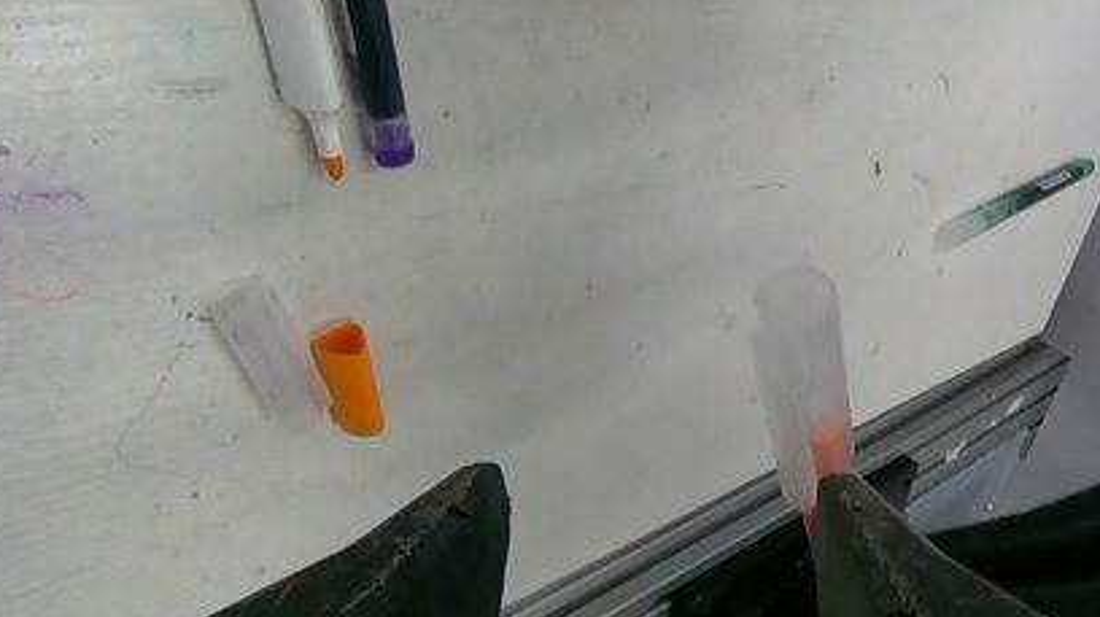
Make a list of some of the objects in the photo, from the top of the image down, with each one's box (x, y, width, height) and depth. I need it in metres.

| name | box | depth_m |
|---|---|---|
| translucent plastic cap | [208, 278, 121, 150] | 0.254 |
| orange marker cap | [313, 321, 73, 115] | 0.263 |

